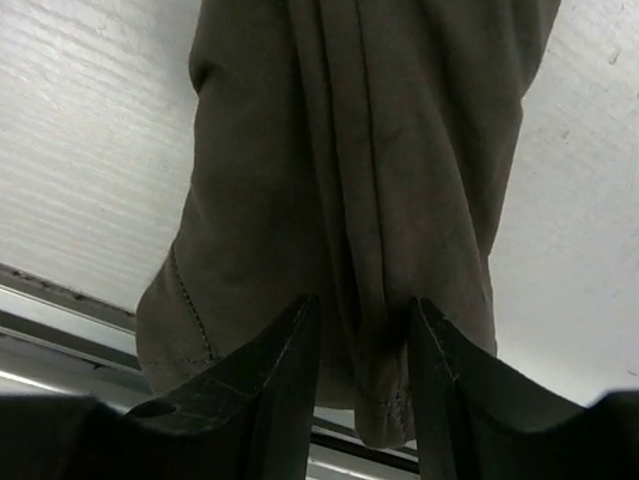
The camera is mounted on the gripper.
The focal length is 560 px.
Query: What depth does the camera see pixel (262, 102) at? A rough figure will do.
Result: 5 inches
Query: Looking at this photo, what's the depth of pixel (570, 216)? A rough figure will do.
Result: 7 inches
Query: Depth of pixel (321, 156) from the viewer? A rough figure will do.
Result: 5 inches
